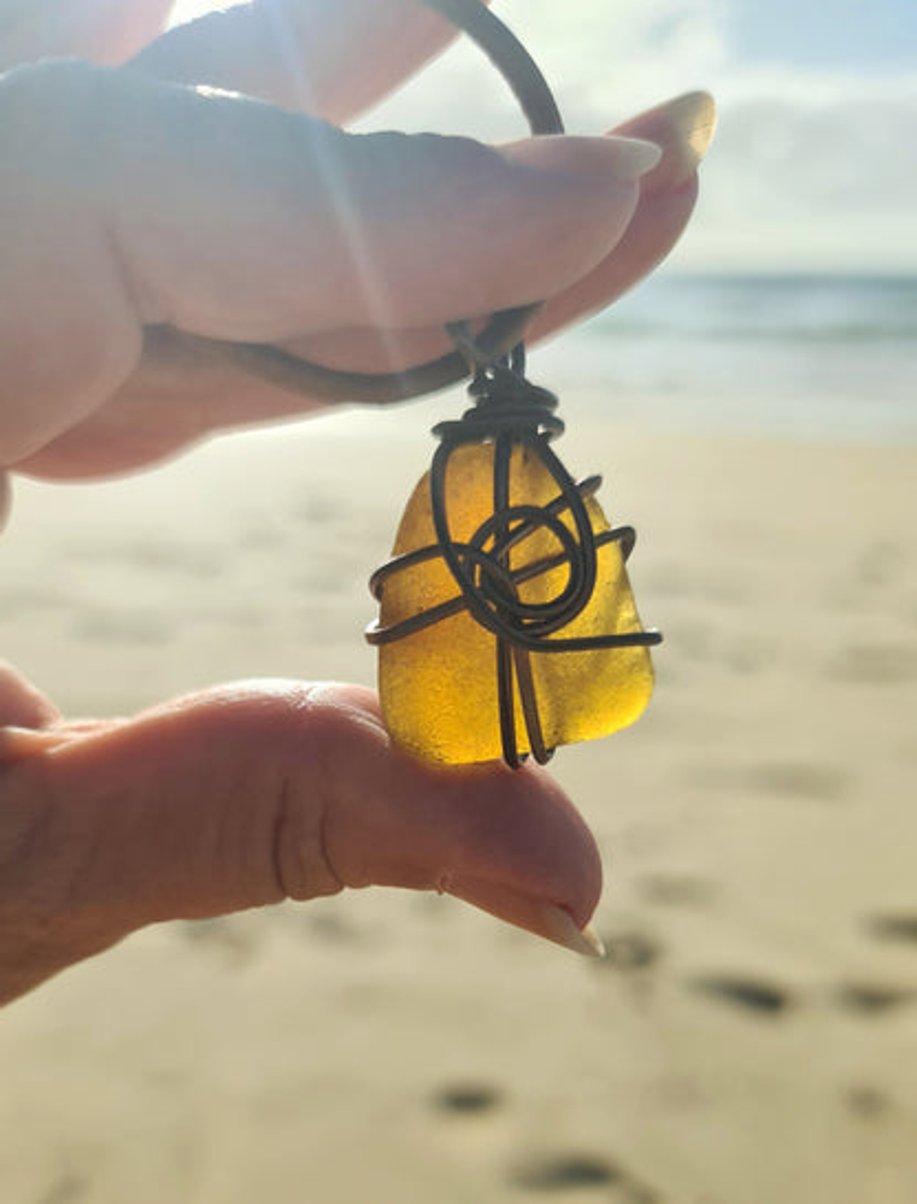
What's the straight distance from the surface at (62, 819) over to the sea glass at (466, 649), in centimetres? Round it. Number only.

6

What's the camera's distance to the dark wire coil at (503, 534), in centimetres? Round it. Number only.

21

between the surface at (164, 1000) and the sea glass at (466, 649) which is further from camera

surface at (164, 1000)

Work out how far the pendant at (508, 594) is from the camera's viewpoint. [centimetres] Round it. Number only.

21

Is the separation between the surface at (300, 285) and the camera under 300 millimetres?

yes

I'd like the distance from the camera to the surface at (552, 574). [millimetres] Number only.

213

